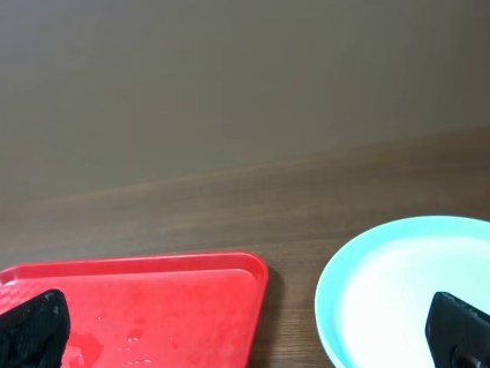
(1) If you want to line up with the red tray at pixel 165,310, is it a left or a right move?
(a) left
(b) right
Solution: (a) left
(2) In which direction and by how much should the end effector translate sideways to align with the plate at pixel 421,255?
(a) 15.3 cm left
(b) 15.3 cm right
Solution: (b) 15.3 cm right
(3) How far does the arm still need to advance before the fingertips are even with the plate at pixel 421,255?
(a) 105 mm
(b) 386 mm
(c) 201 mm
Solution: (c) 201 mm
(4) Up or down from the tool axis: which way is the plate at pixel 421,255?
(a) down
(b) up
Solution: (a) down
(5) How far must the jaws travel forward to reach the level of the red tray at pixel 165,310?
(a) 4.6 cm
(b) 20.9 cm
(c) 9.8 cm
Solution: (b) 20.9 cm
